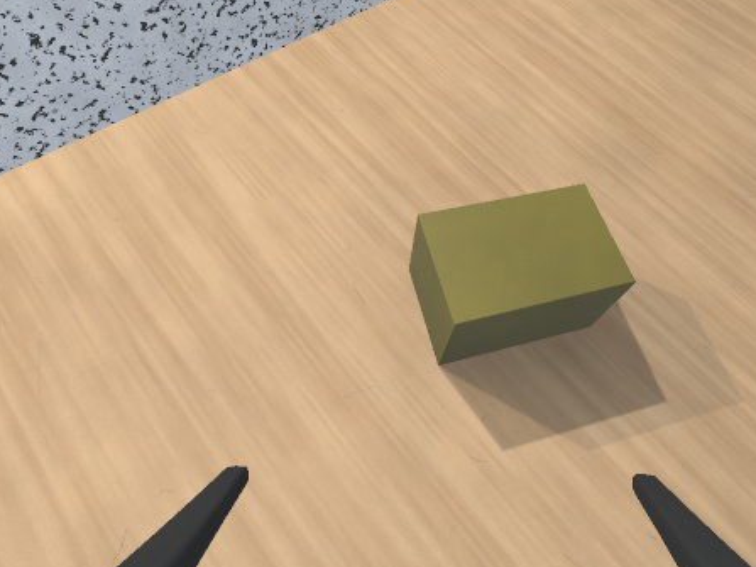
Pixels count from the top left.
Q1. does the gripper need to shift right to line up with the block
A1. yes

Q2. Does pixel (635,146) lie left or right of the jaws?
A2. right

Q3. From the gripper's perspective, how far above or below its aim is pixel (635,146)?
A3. up by 8.7 cm

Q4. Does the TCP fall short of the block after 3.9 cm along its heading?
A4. yes

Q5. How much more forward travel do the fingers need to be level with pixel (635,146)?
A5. 17.2 cm

